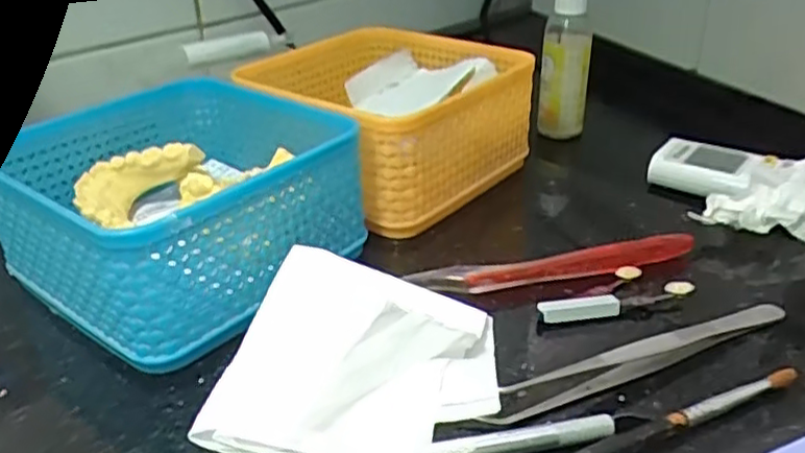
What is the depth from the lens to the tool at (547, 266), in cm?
31.2
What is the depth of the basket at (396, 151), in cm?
39.3
